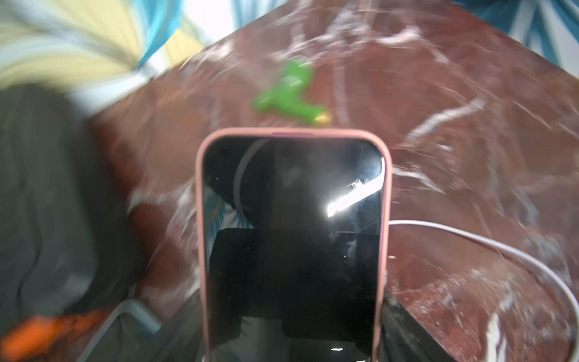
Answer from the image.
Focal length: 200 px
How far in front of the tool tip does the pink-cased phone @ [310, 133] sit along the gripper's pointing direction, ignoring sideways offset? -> 0.5 inches
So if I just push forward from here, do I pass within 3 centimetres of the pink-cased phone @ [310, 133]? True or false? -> false
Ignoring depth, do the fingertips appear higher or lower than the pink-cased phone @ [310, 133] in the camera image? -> lower
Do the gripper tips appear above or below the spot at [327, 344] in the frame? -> above
